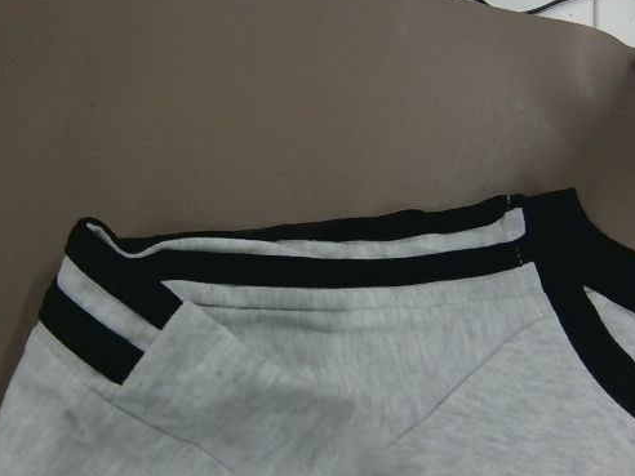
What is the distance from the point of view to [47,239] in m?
0.22

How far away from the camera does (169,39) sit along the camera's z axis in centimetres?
25.8

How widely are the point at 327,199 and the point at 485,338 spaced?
0.269 ft

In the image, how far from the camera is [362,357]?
223 mm

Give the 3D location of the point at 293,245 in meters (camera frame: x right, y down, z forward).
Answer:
(-0.009, 0.003, 0.233)

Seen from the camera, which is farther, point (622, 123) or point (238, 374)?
point (622, 123)

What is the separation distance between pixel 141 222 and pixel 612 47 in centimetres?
24.7

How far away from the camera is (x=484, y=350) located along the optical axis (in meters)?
0.23

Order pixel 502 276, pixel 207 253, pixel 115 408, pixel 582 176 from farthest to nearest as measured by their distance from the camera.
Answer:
pixel 582 176 > pixel 502 276 > pixel 207 253 > pixel 115 408

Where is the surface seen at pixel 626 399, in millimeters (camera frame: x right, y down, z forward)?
(119, 62, 237)

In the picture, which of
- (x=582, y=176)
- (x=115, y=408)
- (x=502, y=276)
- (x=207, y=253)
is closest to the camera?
(x=115, y=408)

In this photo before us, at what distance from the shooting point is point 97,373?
0.644 feet

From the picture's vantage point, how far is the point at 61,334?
0.20 meters

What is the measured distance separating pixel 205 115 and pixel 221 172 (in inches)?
1.07

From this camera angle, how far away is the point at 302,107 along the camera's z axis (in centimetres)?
25.8

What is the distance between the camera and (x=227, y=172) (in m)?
0.24

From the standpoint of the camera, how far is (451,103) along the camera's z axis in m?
0.27

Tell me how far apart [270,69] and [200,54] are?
0.03 m

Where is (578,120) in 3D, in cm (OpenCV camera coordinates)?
(12.2, -5.5, 28.3)

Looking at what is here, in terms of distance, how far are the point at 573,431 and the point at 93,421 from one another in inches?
6.73

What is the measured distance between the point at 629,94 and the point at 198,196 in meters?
0.21

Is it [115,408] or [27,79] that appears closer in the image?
[115,408]

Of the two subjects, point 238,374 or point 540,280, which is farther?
point 540,280
